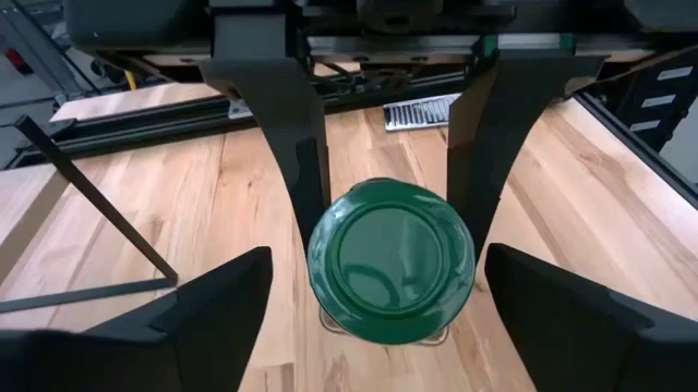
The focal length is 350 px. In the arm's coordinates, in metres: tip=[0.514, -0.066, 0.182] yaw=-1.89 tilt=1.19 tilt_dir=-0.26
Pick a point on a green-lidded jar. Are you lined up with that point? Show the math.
Green-lidded jar: at (390, 254)
Where the gripper would land if lowered vertically: (384, 260)
Error right in the picture: about 0.002 m
Error up in the picture: about -0.011 m
Picture right, in the arm's axes = (cos(yaw), sin(yaw)) = (cos(-1.89), sin(-1.89)) = (-0.314, -0.949)
Picture up, in the arm's axes = (-sin(yaw), cos(yaw)) = (0.949, -0.314)
Move = error right * picture right + error up * picture up = 0.002 * (-0.314, -0.949) + (-0.011) * (0.949, -0.314) = (-0.011, 0.002) m
Goal = tip + move = (0.514, -0.066) + (-0.011, 0.002) = (0.503, -0.064) m
Distance to move = sqrt((-0.011)^2 + 0.002^2) = 0.011 m
Lined up (within 0.02 m)? 0.011 < 0.02, so yes
